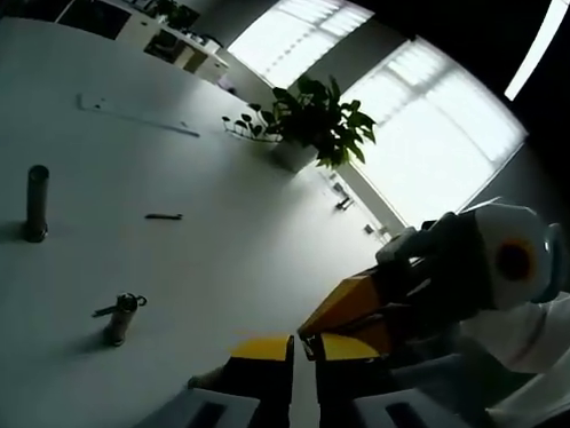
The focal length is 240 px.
<question>Compare the depth of the potted plant near (314, 127) and the spot at (185, 125). Which is farther?</question>
<answer>The potted plant near (314, 127).</answer>
<question>I want to know how far the spot at (378, 311) is from the potted plant near (314, 127). (in inches)</question>
<answer>Roughly 28.9 in.</answer>
<question>Estimate the camera's range to the spot at (347, 159). (in inches)</question>
<answer>Roughly 36.6 in.</answer>
<question>What's the camera's distance to the spot at (378, 311)? (in inches)</question>
<answer>Roughly 4.9 in.</answer>
<question>For this image, is the camera closer to the spot at (333, 300) or not, when compared with the spot at (200, 378)?</question>
<answer>Yes.</answer>
<question>distance from camera to the spot at (179, 155)? (in inches)</question>
<answer>Roughly 15.6 in.</answer>
<question>does the spot at (417, 174) sit further than 40 in away from the lens</question>
<answer>Yes.</answer>
<question>How much distance lies between the spot at (333, 300) and the spot at (179, 155), point to point? (in inches)</question>
<answer>Roughly 15.0 in.</answer>
